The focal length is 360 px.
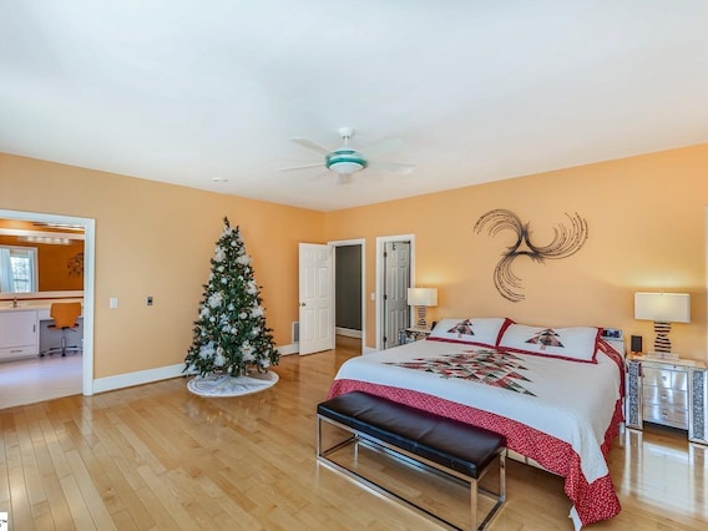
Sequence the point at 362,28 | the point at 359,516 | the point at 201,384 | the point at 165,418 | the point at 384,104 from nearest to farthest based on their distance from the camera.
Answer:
the point at 362,28 < the point at 359,516 < the point at 384,104 < the point at 165,418 < the point at 201,384

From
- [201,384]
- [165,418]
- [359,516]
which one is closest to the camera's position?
[359,516]

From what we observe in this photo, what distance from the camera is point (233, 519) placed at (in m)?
2.18

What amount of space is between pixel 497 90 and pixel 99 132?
3.42 m

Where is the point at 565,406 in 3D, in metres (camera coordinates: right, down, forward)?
(1.38, 0.93, 2.36)

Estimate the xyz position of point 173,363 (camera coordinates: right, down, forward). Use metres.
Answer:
(-2.58, 1.40, 5.06)

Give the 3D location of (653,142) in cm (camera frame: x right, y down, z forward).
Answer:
(290, -119, 349)

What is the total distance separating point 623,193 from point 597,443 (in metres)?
2.90

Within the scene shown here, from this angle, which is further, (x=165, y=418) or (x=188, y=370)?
(x=188, y=370)

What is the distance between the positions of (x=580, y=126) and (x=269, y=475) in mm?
3819

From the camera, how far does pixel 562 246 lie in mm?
4347

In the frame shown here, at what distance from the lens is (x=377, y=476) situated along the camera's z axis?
2.65 meters

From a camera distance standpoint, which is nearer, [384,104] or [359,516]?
[359,516]

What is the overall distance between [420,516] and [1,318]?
7.04 meters

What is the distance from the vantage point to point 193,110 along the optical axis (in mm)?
2797

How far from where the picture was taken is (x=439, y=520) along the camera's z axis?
2.17 meters

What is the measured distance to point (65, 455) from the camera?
2872 millimetres

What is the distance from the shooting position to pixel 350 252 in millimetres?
8468

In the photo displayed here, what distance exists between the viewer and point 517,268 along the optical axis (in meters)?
4.68

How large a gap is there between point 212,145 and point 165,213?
1.95 metres

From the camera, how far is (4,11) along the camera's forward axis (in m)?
1.74

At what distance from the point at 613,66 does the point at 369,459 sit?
3.25m

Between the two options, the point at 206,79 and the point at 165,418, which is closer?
the point at 206,79
